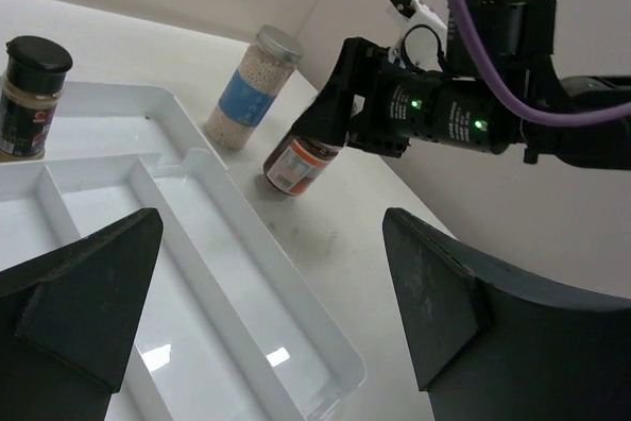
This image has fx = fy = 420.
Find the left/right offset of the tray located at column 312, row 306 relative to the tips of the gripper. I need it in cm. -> 3.1 cm right
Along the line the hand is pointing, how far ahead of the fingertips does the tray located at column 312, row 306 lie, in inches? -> 2.3 in
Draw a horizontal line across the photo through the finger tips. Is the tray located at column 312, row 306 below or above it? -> below
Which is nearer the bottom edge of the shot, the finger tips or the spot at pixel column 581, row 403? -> the spot at pixel column 581, row 403
